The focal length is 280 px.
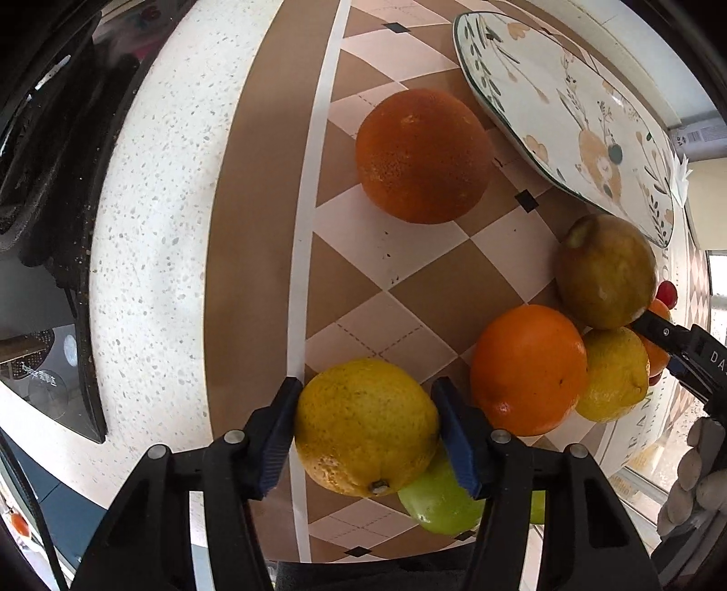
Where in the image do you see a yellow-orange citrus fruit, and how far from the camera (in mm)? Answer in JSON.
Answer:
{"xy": [365, 428], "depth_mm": 79}

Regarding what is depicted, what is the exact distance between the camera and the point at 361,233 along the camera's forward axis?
12.3 centimetres

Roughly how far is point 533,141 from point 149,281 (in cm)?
22.8

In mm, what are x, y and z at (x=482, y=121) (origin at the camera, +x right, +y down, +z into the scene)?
(69, -111, 127)

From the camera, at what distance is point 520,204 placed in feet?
0.440

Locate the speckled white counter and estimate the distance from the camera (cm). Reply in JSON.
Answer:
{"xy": [145, 227], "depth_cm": 10.7}

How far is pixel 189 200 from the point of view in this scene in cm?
10.9

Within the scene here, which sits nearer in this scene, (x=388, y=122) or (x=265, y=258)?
(x=388, y=122)

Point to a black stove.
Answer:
(41, 181)

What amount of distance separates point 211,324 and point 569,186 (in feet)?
0.635

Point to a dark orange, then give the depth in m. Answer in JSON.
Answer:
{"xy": [422, 154], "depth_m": 0.076}

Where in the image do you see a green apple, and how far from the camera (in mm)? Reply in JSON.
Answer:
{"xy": [435, 505], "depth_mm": 93}

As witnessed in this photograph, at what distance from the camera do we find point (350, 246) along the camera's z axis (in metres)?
0.123

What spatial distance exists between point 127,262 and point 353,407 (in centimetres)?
13.6

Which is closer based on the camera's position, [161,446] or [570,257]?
[161,446]

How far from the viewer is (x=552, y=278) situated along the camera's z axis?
0.141m

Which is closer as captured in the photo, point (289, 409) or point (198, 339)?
point (289, 409)

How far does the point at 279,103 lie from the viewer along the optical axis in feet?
0.363

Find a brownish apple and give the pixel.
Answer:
[607, 270]

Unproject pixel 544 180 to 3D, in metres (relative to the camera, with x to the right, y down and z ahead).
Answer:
(0.113, -0.081, 0.136)

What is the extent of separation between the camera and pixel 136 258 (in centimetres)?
10.7

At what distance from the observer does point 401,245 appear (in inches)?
4.97

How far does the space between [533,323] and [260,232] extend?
125mm
